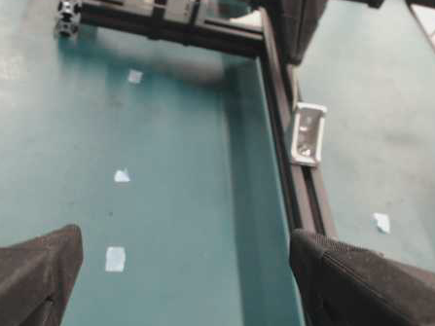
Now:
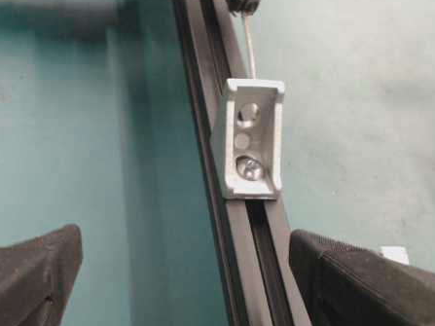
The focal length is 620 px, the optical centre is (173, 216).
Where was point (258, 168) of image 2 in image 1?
[308, 150]
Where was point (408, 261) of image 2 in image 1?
[389, 222]
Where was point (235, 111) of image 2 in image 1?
[299, 120]
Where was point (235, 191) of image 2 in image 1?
[296, 159]
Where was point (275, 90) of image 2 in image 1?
[321, 111]
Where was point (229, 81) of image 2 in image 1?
[297, 103]
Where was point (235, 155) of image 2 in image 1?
[297, 143]
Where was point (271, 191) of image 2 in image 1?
[314, 162]
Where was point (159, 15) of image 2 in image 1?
[249, 77]
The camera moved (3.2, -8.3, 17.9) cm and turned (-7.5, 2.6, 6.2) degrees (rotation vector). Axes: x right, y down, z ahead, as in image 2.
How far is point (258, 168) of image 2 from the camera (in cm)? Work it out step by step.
Match in image 1: (308, 150)
Lens distortion: small
Corrected for the turn = (308, 150) rotated by (7.5, -2.6, -6.2) degrees = (269, 54)
Disparity in y = 54 - 168 = -114 px
Pixels from centre = 54 - 216 = -162 px
Depth = (focal length · move down - pixels from centre · move ahead) / disparity = (620 · (-8.3) - (-162) · 17.9) / (-114) = (-5146 - (-2899.8)) / (-114) = -2246.2 / (-114) = 19.7 cm
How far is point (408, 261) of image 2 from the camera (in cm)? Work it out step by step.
Match in image 1: (389, 222)
Lens distortion: small
Corrected for the turn = (389, 222) rotated by (7.5, -2.6, -6.2) degrees = (355, 119)
Disparity in y = 119 - 261 = -142 px
Pixels from centre = 119 - 216 = -97 px
Depth = (focal length · move down - pixels from centre · move ahead) / disparity = (620 · (-8.3) - (-97) · 17.9) / (-142) = (-5146 - (-1736.3)) / (-142) = -3409.7 / (-142) = 24.0 cm
